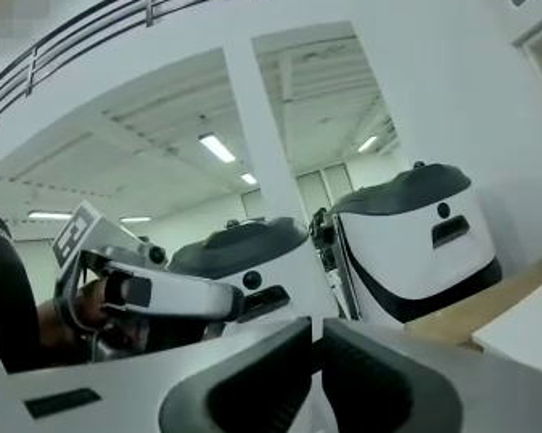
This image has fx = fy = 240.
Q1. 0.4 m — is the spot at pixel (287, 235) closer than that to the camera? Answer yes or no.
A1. no

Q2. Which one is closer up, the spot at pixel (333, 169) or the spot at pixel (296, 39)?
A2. Going with the spot at pixel (296, 39).

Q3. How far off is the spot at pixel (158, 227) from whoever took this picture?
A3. The camera is 5.62 m from the spot at pixel (158, 227).

